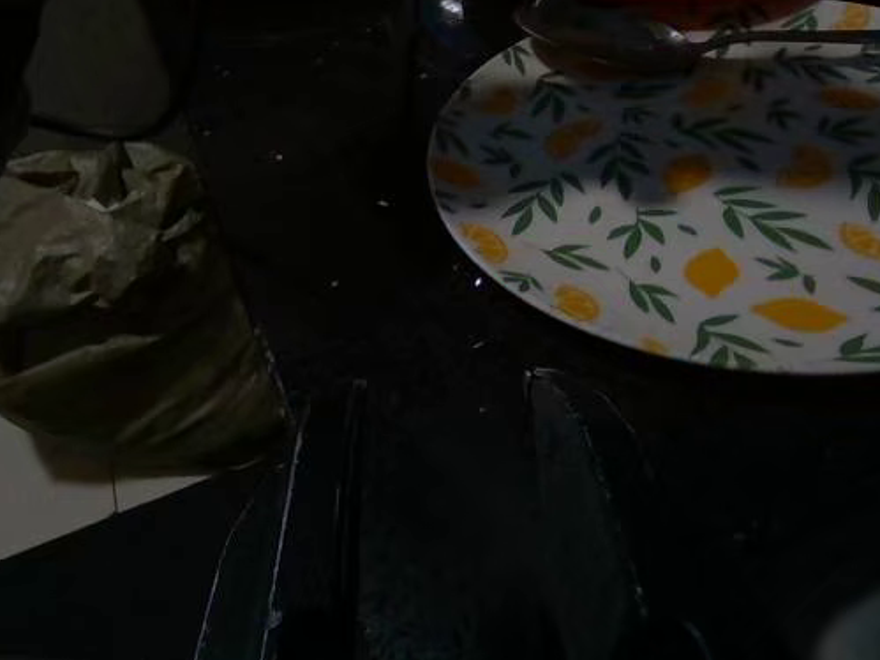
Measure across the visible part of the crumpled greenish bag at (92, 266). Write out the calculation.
Physical size ≈ 46.2 cm
Opposite edges: (82, 150), (111, 479)
Size in pixels = sqrt((111 - 82)^2 + (479 - 150)^2) = 330 px
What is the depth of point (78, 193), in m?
0.838
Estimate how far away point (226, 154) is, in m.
0.284
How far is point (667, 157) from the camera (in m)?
0.238
